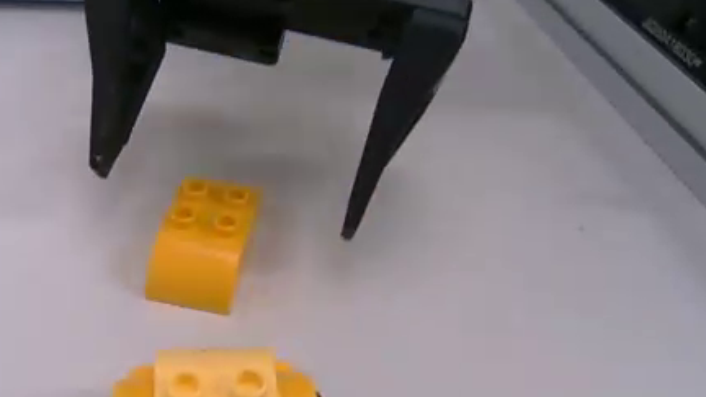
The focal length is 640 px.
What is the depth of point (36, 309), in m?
0.227
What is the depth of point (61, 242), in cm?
25.3
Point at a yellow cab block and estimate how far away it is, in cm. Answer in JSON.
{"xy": [208, 223], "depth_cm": 23.5}
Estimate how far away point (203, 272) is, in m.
0.227
